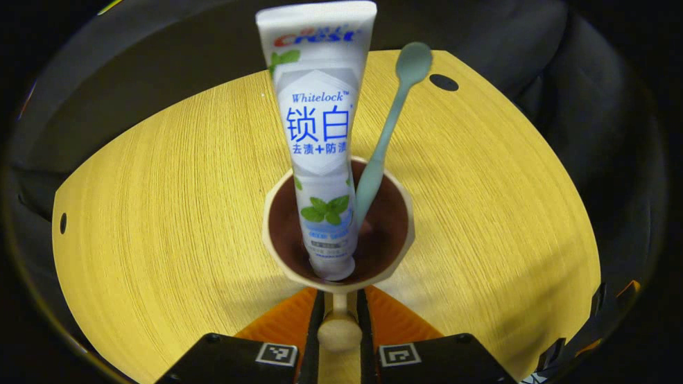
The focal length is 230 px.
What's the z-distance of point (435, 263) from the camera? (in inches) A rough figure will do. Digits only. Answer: 7
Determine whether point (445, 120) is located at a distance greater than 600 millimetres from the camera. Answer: nope
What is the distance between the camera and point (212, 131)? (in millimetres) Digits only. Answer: 250
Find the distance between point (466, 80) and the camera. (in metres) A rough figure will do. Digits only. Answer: 0.32
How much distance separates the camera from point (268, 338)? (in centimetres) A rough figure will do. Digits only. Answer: 8
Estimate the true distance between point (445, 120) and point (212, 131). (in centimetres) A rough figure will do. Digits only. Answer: 31
